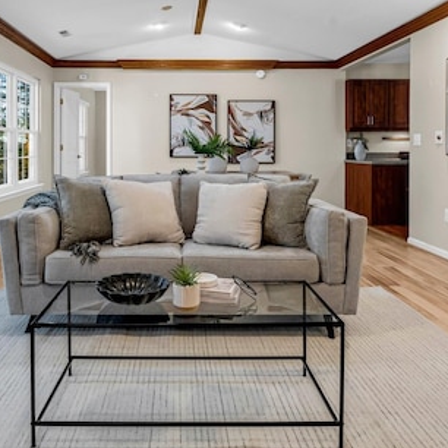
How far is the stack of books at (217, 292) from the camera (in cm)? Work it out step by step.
Opposite edges: (200, 290), (240, 291)
Physical span ≈ 16.2 cm
Apparent span = sqrt((240 - 200)^2 + (291 - 290)^2) = 40 px
Focal length ≈ 480 px
Depth = focal length * physical span / apparent span = 480 * 16.2 / 40 = 194.4 cm
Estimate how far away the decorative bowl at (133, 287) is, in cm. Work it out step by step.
Opposite edges: (96, 288), (168, 288)
Physical span ≈ 30.3 cm
Apparent span = 168 - 96 = 72 px
Depth = focal length * physical span / apparent span = 480 * 30.3 / 72 = 202.0 cm
